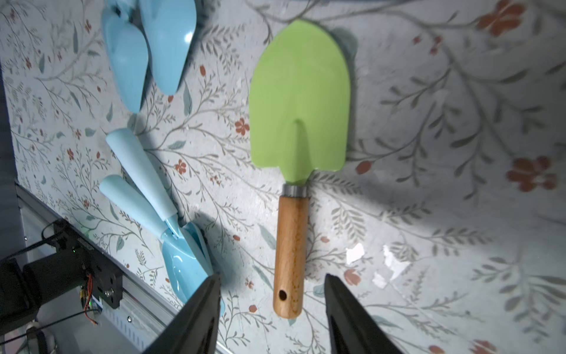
Operator: Left or right: where is the wooden-handled green shovel at (298, 101) relative to the jaws?
Robot: Right.
Operator: how far up or down should you move the gripper, in its own frame, to line up on the wooden-handled green shovel at (298, 101)?
Robot: Up 0.067 metres.
Operator: how far in front of the tool tip is the wooden-handled green shovel at (298, 101), along the approach
Robot: Around 0.092 metres.
